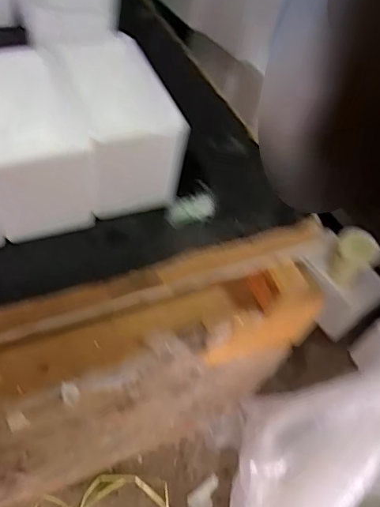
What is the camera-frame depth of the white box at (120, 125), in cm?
67.5
